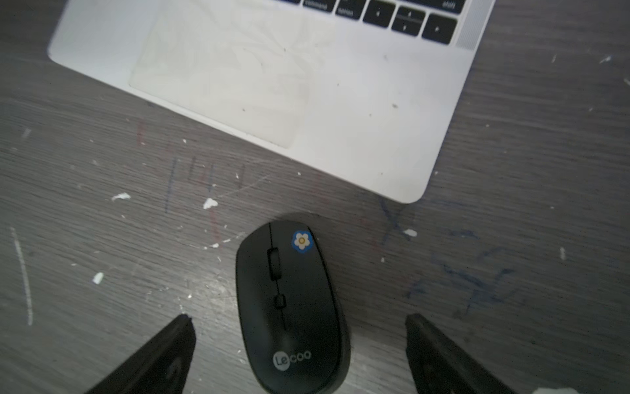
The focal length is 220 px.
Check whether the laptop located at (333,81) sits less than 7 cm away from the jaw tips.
No.

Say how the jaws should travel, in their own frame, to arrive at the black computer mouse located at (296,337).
0.4 cm to the left; 2.7 cm down; 1.2 cm forward.

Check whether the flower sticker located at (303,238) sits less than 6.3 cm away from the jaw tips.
Yes.

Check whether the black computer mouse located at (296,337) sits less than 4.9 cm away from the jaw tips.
Yes.

